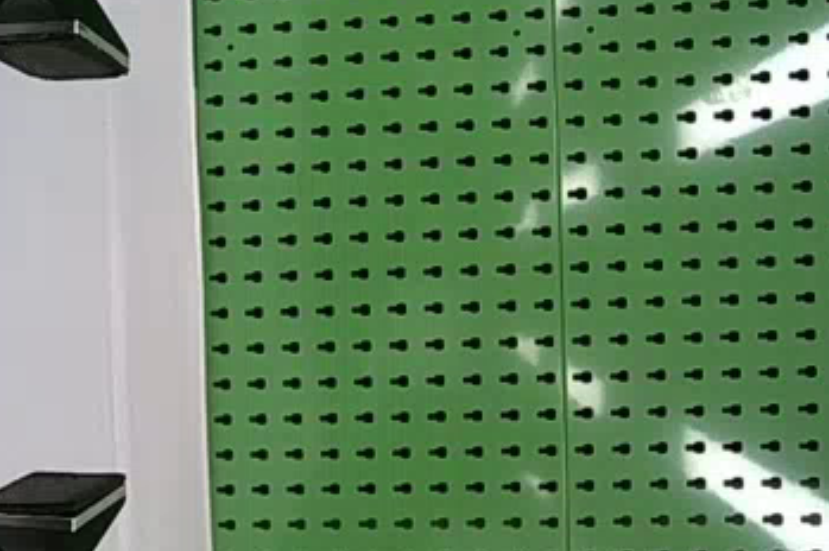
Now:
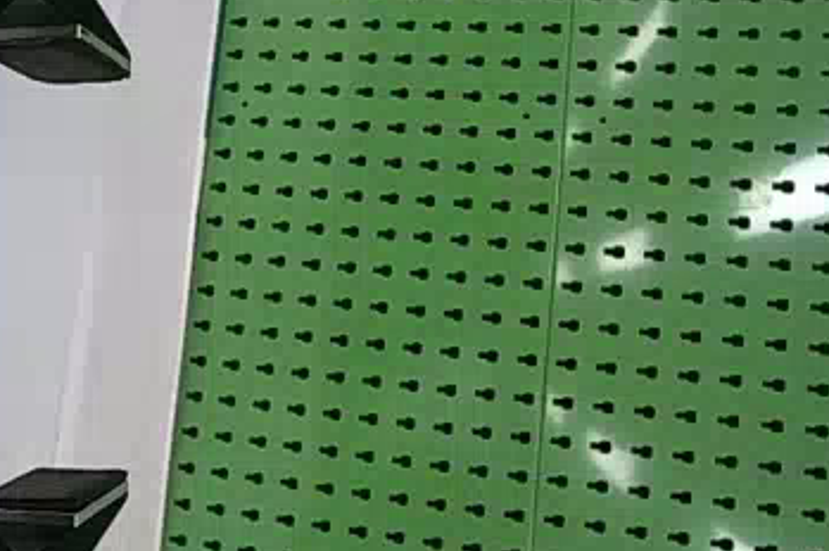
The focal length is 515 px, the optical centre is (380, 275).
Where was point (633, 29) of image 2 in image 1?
out of view
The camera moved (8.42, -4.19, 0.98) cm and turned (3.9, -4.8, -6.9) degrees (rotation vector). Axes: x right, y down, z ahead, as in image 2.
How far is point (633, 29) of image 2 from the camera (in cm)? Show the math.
Same point in image 1: out of view, so can't triangulate
Estimated depth: about 68.0 cm
